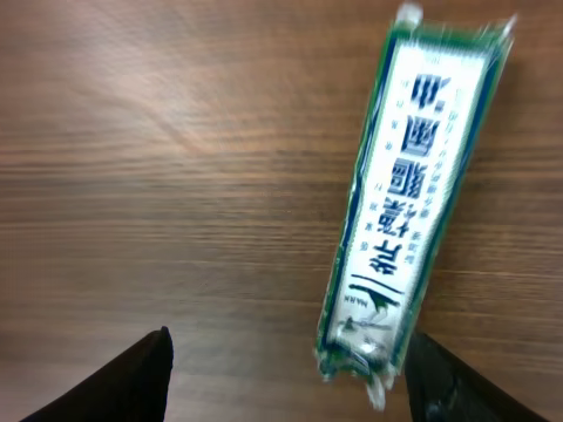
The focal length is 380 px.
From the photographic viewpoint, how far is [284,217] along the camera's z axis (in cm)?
13.9

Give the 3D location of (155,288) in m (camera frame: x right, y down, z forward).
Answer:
(-0.051, 0.032, 0.155)

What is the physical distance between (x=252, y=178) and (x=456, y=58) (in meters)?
0.076

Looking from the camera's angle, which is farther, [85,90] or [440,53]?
[85,90]

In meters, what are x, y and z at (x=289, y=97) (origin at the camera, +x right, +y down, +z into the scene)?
(0.003, -0.040, 0.133)

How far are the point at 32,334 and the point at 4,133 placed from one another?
9.0 centimetres

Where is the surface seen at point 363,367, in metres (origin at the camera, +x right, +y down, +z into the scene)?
(0.023, 0.044, 0.105)

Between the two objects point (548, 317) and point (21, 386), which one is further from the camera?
point (21, 386)

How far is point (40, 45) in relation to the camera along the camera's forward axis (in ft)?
0.500

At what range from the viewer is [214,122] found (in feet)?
0.461

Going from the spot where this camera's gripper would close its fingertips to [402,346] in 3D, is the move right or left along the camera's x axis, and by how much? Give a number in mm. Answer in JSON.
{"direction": "right", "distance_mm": 32}

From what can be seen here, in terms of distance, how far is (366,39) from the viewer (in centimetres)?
12.5

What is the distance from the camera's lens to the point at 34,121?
15.8cm

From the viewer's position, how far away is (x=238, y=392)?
0.153 meters

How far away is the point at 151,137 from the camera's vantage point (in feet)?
0.482

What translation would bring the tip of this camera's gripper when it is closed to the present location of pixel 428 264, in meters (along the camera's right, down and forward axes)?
(0.038, -0.020, 0.006)

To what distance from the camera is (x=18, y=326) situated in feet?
0.570

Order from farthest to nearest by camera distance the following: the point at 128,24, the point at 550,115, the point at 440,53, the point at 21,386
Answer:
1. the point at 21,386
2. the point at 128,24
3. the point at 550,115
4. the point at 440,53

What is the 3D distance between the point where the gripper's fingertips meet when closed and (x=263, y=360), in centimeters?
6.0

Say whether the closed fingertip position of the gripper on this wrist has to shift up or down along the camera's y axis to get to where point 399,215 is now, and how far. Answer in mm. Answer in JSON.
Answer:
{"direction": "up", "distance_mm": 34}

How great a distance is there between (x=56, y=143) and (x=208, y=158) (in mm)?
67

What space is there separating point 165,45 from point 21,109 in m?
0.070

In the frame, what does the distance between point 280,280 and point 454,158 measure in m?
0.075

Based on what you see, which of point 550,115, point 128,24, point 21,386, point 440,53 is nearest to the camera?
point 440,53

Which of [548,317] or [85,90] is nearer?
[548,317]

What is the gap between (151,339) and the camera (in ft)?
0.280
